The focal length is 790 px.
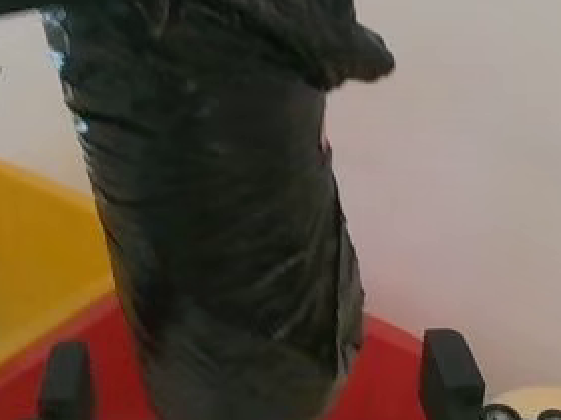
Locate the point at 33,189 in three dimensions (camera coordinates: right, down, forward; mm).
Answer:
(-150, -12, 471)

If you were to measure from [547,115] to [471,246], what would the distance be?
85 millimetres

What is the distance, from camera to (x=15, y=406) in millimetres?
342

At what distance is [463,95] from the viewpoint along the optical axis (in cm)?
40.5

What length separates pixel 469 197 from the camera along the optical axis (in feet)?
1.40

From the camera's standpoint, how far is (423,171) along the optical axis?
0.44 meters

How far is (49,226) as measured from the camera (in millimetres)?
476

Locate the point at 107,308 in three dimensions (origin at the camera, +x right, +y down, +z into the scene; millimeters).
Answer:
(-86, 49, 388)

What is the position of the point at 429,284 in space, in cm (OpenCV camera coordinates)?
(8.4, 4.2, 46.0)

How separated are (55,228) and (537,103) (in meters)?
0.28

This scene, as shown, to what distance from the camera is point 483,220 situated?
0.43 metres

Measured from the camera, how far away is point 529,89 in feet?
1.26

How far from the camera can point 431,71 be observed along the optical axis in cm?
41.1

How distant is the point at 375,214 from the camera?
465mm
